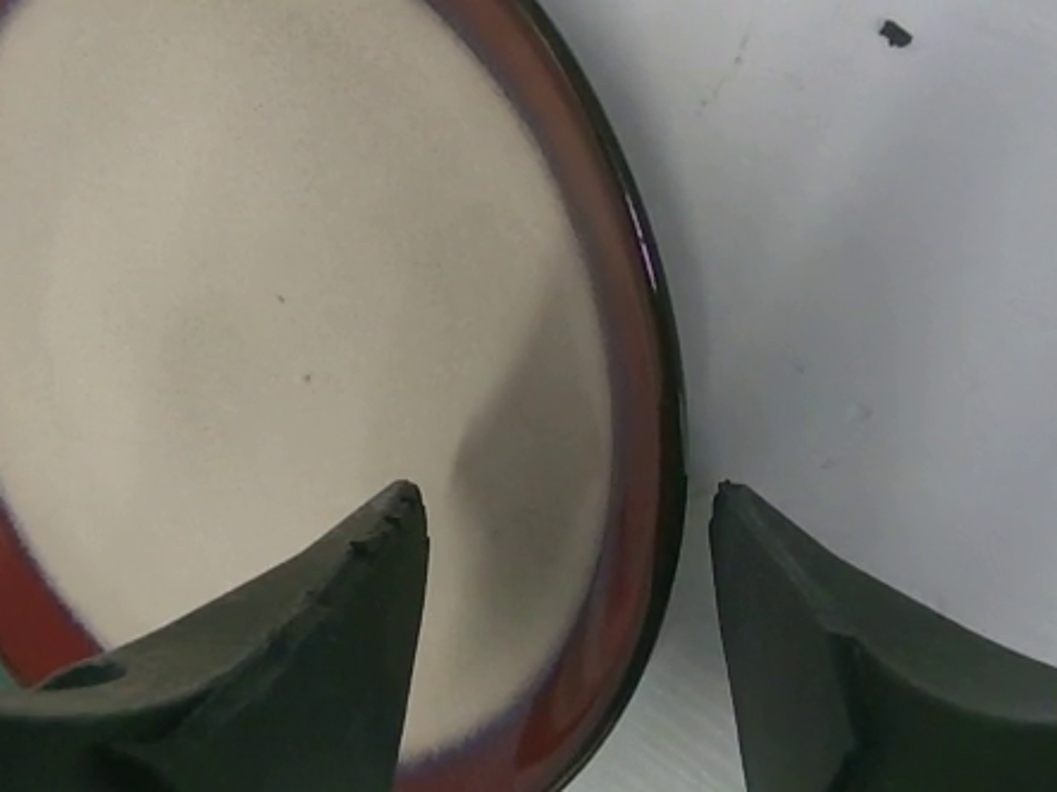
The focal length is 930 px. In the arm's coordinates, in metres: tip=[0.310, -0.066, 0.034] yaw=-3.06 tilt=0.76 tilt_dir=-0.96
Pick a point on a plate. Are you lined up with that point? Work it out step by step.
Plate: pixel (263, 297)
Going straight down, the gripper lands at: (590, 493)
Offset right in the picture ≈ -0.069 m
Offset up in the picture ≈ 0.029 m
Picture right, in the arm's axes = (cos(yaw), sin(yaw)) = (cos(-3.06), sin(-3.06)) = (-0.997, -0.082)
Picture up, in the arm's axes = (-sin(yaw), cos(yaw)) = (0.082, -0.997)
Move = offset right * picture right + offset up * picture up = -0.069 * (-0.997, -0.082) + 0.029 * (0.082, -0.997) = (0.071, -0.023) m
Goal = tip + move = (0.310, -0.066) + (0.071, -0.023) = (0.381, -0.089) m
Distance to move = sqrt(0.071^2 + (-0.023)^2) = 0.075 m
Lined up (within 0.02 m)? 0.075 >= 0.02, so no
